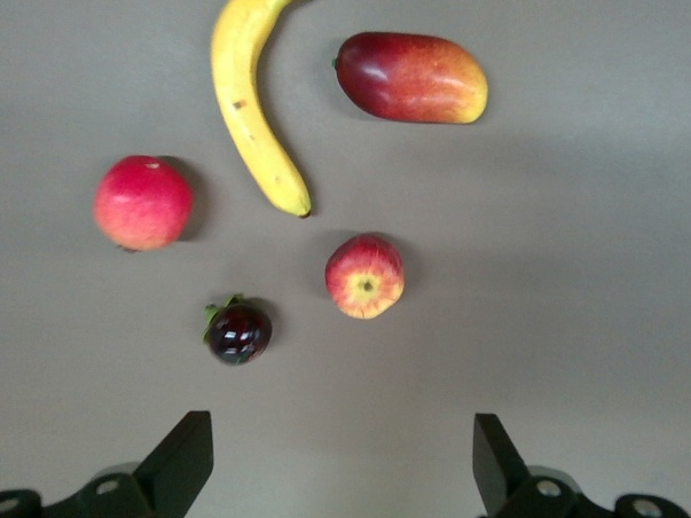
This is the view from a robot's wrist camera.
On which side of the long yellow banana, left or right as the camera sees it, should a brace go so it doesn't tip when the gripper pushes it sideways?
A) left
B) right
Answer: A
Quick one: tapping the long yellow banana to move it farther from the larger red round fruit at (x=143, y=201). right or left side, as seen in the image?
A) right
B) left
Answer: B
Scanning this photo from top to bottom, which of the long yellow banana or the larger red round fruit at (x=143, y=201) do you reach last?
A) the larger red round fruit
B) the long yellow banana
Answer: A
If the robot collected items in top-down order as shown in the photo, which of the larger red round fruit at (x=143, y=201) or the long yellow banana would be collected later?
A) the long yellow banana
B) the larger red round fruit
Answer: B
